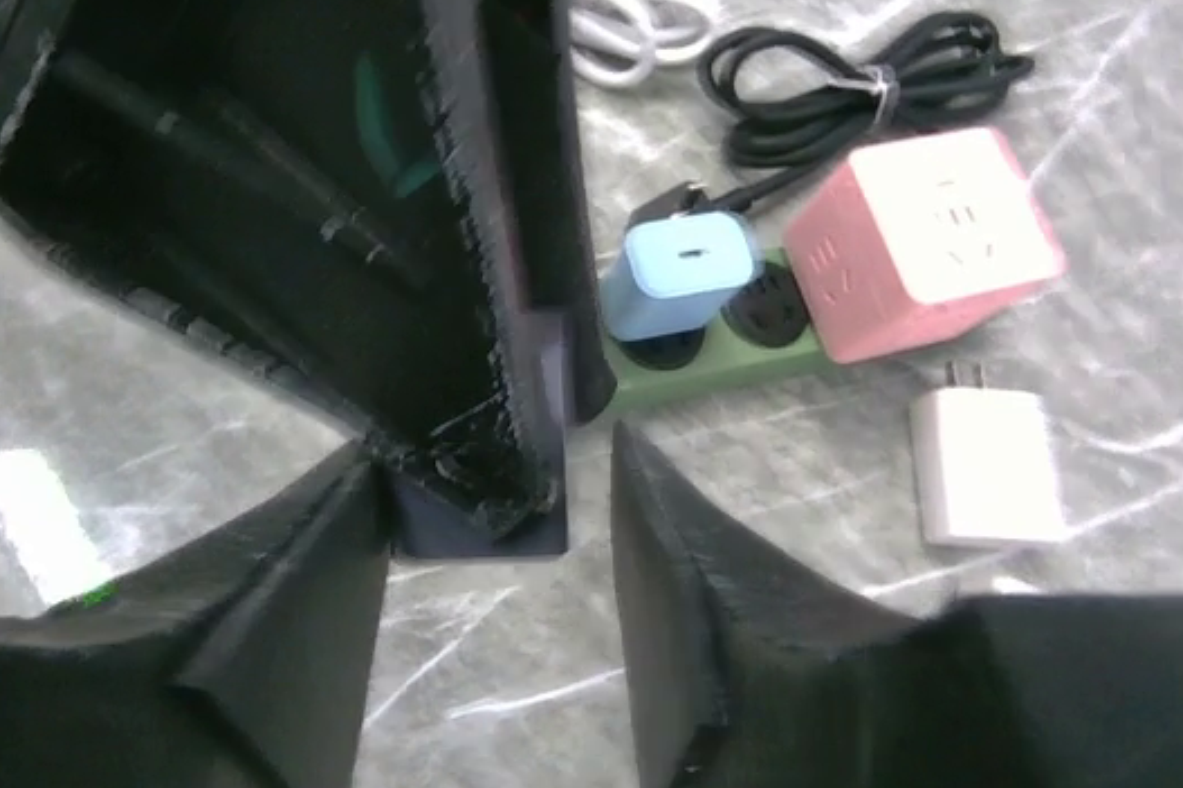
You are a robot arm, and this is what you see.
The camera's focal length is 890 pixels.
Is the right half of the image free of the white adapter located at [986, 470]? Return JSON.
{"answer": "no"}
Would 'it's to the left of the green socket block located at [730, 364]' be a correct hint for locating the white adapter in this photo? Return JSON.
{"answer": "no"}
